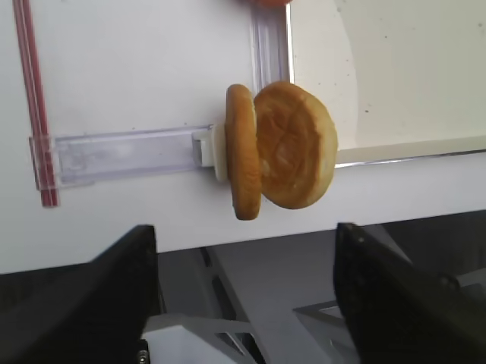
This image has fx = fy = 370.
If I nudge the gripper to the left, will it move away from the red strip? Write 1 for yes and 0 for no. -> 0
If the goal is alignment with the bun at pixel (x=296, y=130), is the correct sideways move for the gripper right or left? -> Right.
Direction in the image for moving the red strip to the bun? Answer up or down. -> Down.
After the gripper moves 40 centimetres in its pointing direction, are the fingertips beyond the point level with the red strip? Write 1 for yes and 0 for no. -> 1
